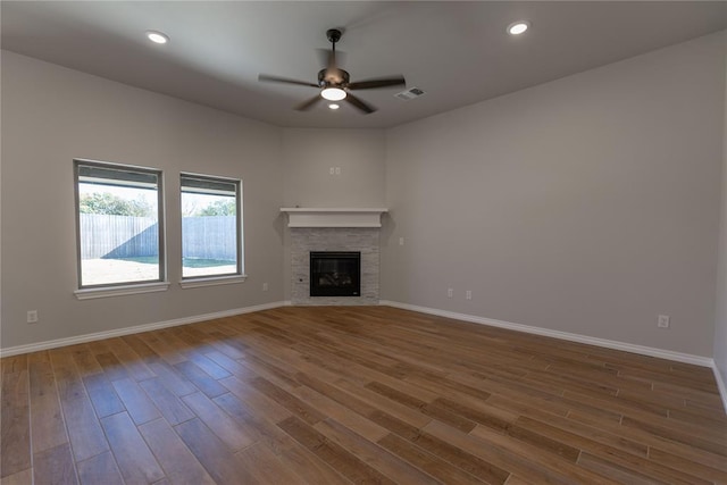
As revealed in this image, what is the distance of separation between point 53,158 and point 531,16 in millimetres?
4781

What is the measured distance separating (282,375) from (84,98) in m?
3.72

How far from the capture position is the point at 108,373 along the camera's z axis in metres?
2.73

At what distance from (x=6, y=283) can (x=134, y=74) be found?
2.49 meters

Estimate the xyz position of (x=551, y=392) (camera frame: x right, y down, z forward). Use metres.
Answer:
(1.44, 1.15, 2.41)

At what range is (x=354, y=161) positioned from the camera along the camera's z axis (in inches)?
212

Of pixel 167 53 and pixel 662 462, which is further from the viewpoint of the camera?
pixel 167 53

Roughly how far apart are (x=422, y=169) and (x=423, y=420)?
375 centimetres

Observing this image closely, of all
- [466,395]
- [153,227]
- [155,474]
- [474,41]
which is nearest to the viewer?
[155,474]

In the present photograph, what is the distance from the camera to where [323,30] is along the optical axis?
273 cm

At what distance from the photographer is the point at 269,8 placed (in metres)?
2.47

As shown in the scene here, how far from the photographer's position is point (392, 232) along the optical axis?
534 centimetres

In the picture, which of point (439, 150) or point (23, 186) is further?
point (439, 150)

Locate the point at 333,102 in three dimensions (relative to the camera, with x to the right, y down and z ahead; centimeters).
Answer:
(-40, -186, 418)

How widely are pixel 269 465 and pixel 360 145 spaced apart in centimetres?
470

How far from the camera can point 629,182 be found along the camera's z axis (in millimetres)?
3215

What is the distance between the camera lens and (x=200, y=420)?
2.04 m

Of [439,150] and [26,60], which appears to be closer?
[26,60]

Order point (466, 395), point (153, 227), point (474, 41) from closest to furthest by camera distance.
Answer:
point (466, 395) < point (474, 41) < point (153, 227)

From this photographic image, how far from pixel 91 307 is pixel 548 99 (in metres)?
5.79

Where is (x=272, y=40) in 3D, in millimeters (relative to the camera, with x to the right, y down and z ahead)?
(-837, -1851, 2881)

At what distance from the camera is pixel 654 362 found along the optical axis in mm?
2951

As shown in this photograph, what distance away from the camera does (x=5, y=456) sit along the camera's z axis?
5.57 feet
